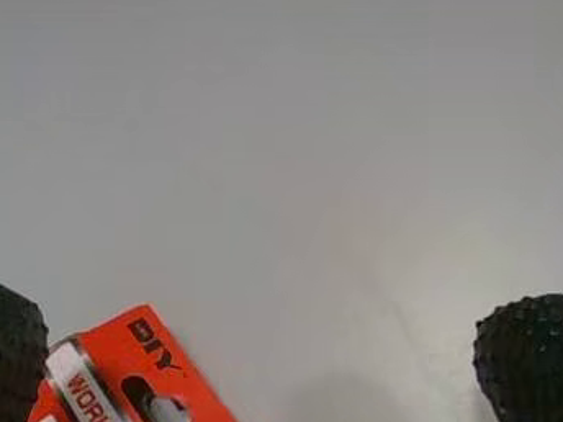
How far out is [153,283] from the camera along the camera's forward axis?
0.154m

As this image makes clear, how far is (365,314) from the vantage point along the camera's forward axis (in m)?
0.143

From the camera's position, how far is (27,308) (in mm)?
89

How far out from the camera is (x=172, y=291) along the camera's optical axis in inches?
5.93

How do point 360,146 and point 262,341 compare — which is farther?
point 360,146

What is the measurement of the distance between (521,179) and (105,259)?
4.22 inches

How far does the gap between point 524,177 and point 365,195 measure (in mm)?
40

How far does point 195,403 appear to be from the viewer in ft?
0.367

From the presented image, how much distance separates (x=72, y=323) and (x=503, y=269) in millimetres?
97

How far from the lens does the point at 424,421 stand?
0.400 feet

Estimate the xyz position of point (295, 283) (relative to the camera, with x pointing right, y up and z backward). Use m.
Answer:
(0.003, -0.017, -0.152)

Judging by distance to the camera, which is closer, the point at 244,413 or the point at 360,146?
the point at 244,413

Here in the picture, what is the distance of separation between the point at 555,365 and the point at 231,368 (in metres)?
0.068

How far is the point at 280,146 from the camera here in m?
0.196

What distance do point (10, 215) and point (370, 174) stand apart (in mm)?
99

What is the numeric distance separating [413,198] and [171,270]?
0.210 feet

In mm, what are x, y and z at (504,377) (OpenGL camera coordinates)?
(32, -24, -98)

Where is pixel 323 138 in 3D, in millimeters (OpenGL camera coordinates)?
(12, 21, -197)

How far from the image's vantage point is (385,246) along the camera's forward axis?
0.522 feet

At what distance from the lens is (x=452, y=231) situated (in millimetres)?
162
